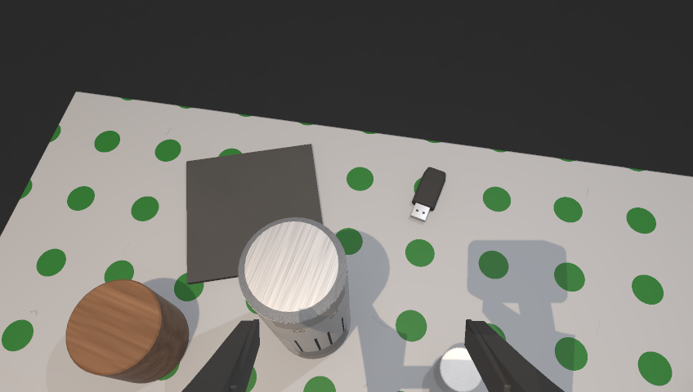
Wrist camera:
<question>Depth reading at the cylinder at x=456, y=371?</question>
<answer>Approximately 307 mm.</answer>
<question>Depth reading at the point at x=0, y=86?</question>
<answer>Approximately 1657 mm.</answer>
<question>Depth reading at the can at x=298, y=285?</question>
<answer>Approximately 227 mm.</answer>
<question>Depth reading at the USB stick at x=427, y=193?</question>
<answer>Approximately 386 mm.</answer>
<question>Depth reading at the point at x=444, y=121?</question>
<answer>Approximately 1558 mm.</answer>
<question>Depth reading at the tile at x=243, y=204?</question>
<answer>Approximately 390 mm.</answer>
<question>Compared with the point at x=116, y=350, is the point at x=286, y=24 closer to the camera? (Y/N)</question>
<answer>N.</answer>
